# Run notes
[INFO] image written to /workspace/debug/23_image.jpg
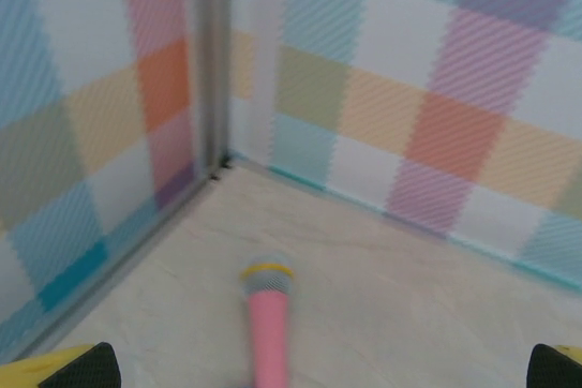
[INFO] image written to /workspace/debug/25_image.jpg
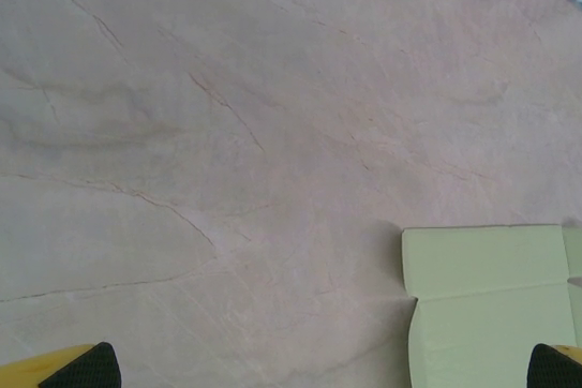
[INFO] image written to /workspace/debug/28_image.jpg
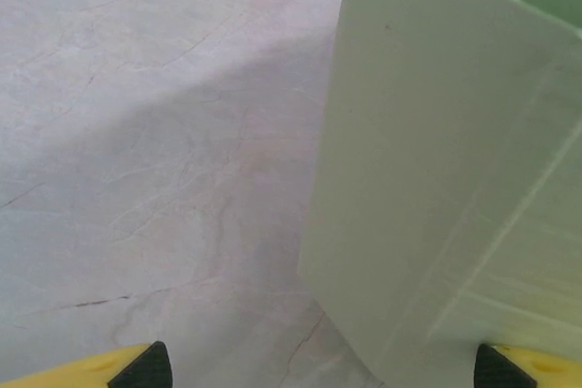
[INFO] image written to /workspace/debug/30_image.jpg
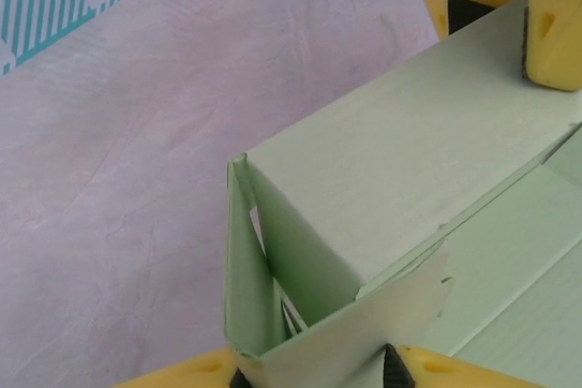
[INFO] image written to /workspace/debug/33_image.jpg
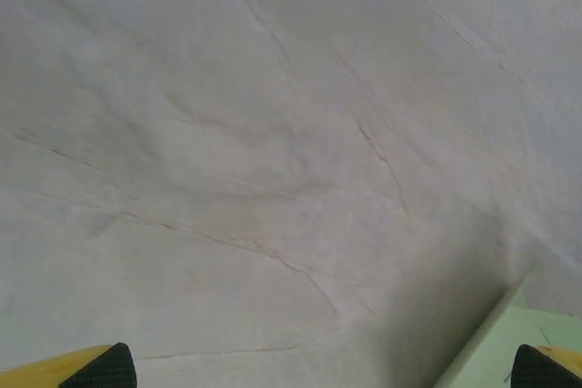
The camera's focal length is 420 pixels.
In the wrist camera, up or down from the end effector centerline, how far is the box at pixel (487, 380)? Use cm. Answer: down: 11.1 centimetres
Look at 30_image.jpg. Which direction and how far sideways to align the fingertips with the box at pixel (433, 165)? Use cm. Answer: right: 2.3 centimetres
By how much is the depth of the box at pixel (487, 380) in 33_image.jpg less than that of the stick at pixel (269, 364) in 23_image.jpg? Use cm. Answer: 11.8 centimetres
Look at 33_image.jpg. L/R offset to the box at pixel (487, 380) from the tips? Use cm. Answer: right: 9.1 centimetres
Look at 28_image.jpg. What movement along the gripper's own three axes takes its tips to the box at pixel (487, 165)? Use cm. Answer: right: 2.7 centimetres; up: 4.8 centimetres; back: 0.2 centimetres
